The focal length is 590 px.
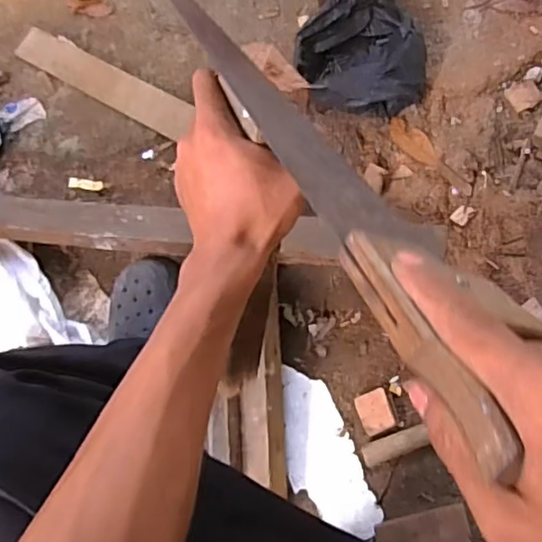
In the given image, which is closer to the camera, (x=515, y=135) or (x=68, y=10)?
(x=515, y=135)

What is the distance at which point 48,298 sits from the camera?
36.60 inches

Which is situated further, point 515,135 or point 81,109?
point 81,109

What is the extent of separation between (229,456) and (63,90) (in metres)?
0.661

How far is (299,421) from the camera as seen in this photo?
0.852m

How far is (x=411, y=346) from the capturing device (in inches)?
8.73

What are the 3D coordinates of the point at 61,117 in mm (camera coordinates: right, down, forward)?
(-325, -250, 1044)

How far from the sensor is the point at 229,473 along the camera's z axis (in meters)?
0.488

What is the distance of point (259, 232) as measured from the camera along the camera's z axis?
386 millimetres

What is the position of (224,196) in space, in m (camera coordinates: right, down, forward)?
(-0.026, -0.047, 0.386)

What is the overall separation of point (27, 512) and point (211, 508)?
0.135 m

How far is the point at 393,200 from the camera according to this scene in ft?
2.926

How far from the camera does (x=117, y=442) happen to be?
0.342 metres

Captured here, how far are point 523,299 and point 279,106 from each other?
0.601 meters

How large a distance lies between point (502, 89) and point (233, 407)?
627 mm

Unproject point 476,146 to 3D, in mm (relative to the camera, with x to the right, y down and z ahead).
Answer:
(324, -196, 880)

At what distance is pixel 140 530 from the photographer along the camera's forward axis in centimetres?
32.4

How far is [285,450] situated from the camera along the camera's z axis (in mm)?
848

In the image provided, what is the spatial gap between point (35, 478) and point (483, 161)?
74.0cm

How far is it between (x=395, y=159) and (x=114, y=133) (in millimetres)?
452
